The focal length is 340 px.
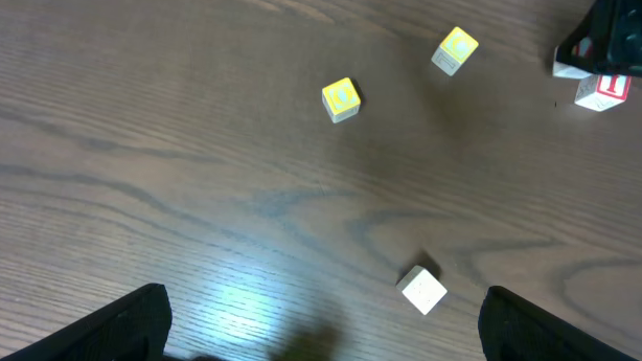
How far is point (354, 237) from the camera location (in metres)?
0.345

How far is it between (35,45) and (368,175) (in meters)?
0.397

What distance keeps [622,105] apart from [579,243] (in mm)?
158

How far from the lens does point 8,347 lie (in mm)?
330

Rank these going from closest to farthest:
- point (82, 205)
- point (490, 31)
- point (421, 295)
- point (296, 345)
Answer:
1. point (421, 295)
2. point (296, 345)
3. point (82, 205)
4. point (490, 31)

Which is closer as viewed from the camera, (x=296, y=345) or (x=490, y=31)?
(x=296, y=345)

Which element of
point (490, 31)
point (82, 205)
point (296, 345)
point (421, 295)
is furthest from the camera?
point (490, 31)

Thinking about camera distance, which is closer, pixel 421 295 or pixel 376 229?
pixel 421 295

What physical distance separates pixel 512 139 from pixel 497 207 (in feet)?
0.247

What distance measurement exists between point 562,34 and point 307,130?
0.991ft

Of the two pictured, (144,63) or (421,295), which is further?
(144,63)

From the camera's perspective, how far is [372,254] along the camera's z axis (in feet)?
1.122

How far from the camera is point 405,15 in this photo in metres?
0.379

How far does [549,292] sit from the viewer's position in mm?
335

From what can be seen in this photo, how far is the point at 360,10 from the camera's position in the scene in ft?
1.246

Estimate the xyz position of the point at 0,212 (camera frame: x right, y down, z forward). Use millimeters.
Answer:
(-334, 34, 351)

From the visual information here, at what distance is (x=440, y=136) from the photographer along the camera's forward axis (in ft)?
1.177

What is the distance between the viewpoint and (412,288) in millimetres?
309

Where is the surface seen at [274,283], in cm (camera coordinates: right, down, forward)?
(-4.7, 10.2, 33.8)

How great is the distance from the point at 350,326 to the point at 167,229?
20.9 cm

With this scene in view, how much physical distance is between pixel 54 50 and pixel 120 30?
0.248 feet

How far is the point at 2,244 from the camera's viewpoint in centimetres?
34.6

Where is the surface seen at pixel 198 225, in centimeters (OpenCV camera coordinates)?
(-12.6, 4.6, 34.7)
